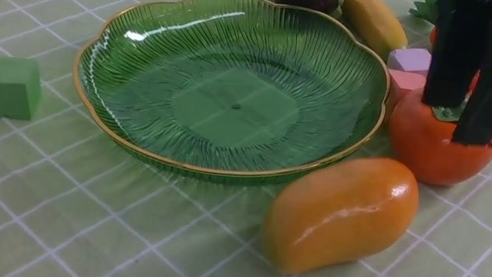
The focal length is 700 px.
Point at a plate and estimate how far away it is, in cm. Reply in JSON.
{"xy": [233, 85], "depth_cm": 62.6}
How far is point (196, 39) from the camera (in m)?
0.637
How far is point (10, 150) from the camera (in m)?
0.519
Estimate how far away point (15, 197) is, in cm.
48.0
